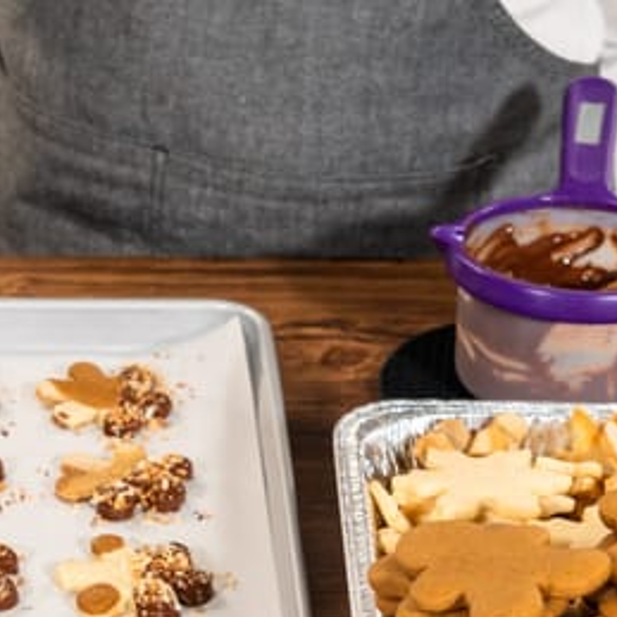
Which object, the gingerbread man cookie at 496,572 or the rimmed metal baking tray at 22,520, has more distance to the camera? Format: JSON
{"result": "rimmed metal baking tray"}
